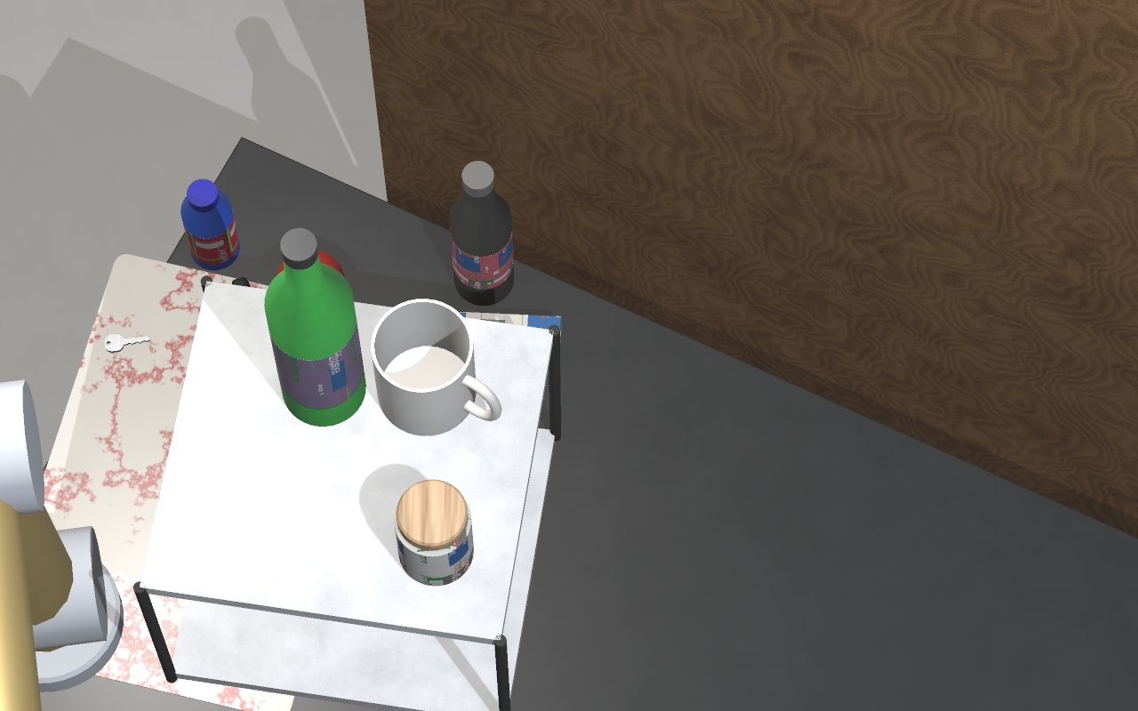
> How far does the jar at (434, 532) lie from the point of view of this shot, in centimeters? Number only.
285
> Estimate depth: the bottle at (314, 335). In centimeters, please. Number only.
282
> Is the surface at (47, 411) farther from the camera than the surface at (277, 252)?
yes
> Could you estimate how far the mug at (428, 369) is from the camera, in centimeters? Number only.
302
